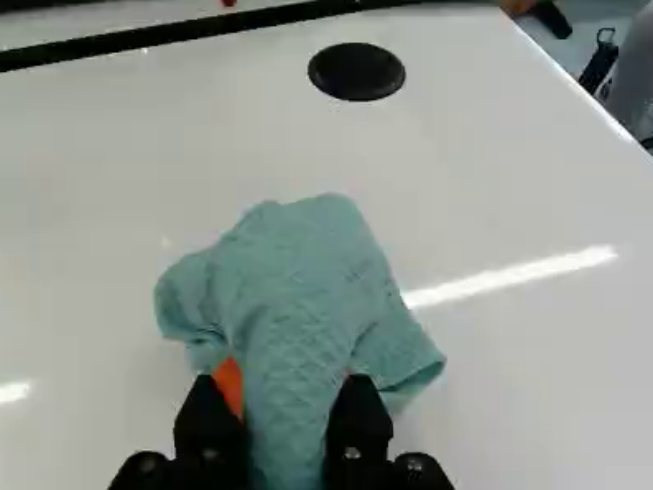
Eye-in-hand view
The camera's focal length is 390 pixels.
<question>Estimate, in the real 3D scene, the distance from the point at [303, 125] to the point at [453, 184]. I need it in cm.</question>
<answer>13.1 cm or so.</answer>
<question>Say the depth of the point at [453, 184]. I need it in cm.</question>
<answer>It's 32.4 cm away.</answer>
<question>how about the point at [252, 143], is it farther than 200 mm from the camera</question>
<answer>Yes</answer>
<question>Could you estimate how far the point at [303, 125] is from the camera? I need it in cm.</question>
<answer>It's about 35.0 cm away.</answer>
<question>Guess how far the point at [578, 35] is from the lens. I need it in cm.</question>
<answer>Roughly 204.0 cm.</answer>
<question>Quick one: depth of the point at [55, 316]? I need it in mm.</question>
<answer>About 225 mm from the camera.</answer>
